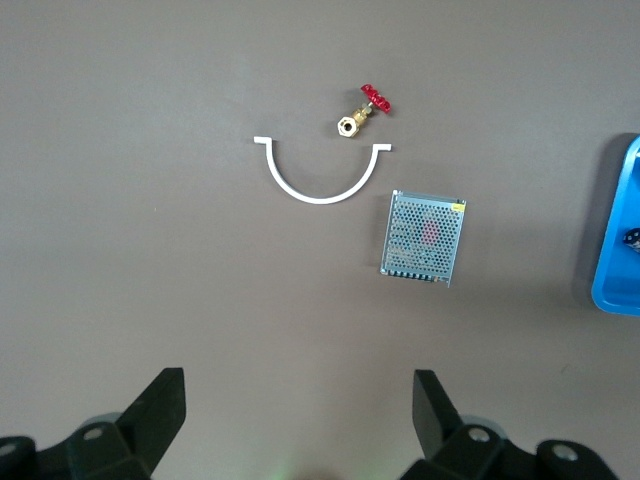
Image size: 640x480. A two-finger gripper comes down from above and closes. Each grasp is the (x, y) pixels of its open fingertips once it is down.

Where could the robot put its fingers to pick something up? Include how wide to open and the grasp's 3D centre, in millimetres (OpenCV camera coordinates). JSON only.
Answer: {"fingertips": [[365, 111], [383, 91]], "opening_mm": 36, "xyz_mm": [73, -203, 548]}

